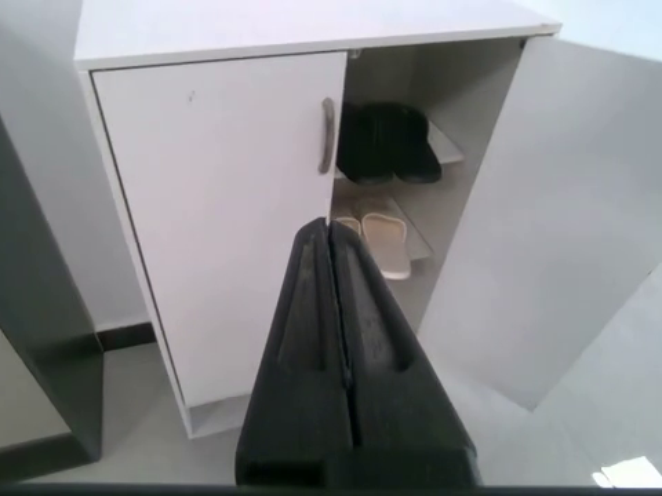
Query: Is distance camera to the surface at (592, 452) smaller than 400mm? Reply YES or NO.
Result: NO.
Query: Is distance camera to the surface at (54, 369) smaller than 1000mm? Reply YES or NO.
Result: YES.
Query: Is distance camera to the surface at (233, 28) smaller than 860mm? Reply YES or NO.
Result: YES.
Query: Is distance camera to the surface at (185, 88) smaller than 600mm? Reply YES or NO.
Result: YES.
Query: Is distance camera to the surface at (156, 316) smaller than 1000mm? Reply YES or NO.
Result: YES.
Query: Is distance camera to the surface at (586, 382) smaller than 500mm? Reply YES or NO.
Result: NO.
